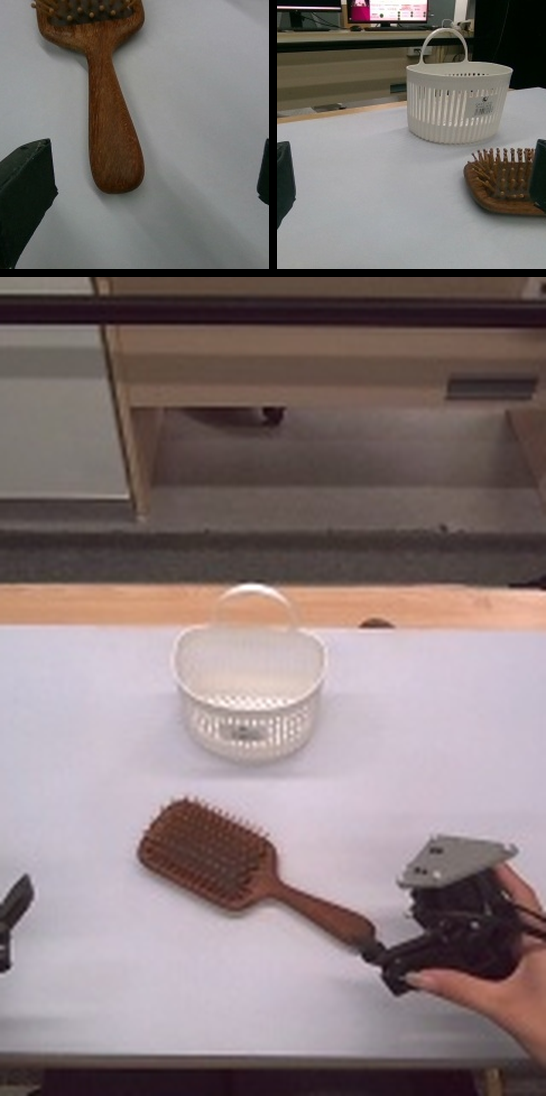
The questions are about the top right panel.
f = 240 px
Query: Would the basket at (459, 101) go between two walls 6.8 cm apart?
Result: No.
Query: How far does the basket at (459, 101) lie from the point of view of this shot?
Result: 32.1 cm.
